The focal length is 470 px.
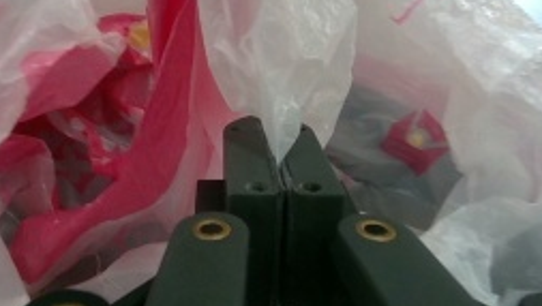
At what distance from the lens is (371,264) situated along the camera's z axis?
0.07m

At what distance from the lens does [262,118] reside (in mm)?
105

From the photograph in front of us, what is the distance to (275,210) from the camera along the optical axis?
80 millimetres

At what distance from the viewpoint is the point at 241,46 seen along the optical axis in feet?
0.34

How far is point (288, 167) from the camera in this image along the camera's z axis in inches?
3.49

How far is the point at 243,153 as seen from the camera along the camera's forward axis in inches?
3.65

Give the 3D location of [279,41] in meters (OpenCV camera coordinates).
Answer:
(0.002, -0.025, 0.105)

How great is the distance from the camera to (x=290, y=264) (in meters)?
0.08

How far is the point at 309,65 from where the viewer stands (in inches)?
4.28

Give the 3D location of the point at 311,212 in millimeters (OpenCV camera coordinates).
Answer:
(7, 10, 80)

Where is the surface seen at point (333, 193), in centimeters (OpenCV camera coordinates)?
(1.0, 0.7, 8.0)

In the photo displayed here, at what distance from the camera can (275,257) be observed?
83 millimetres
